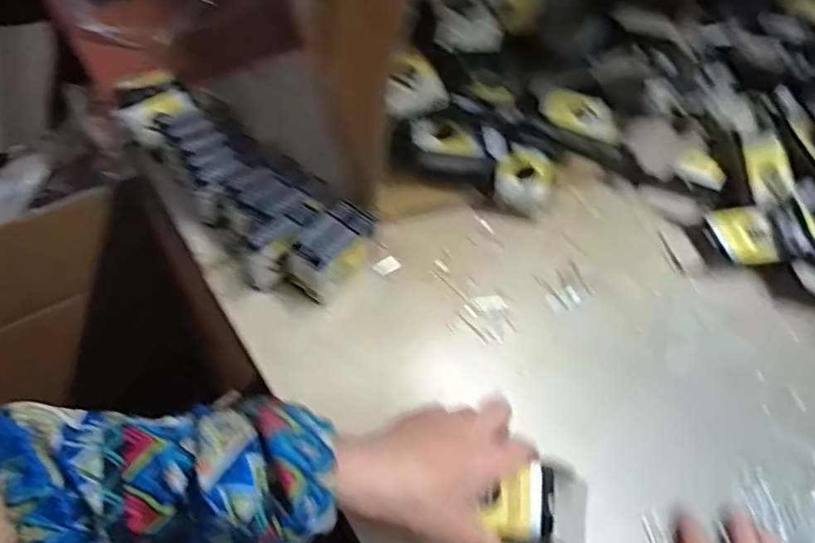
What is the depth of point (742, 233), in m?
0.542
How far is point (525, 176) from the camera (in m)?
0.558
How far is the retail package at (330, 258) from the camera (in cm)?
52.4
